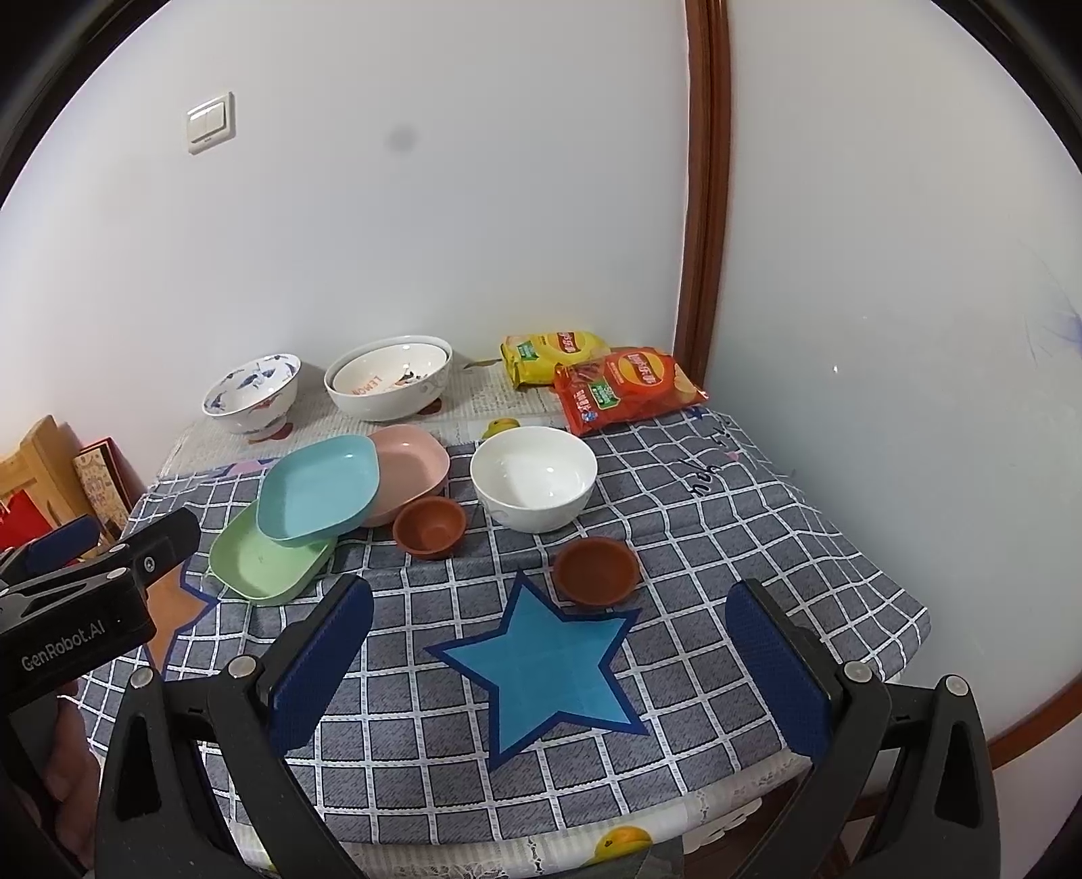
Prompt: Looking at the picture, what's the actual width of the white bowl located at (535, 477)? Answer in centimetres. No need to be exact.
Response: roughly 12 cm

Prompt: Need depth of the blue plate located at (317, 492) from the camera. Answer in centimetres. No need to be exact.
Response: roughly 40 cm

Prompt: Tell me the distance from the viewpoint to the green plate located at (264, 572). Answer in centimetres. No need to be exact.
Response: roughly 35 cm

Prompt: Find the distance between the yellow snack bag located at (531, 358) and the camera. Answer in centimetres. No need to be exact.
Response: roughly 61 cm

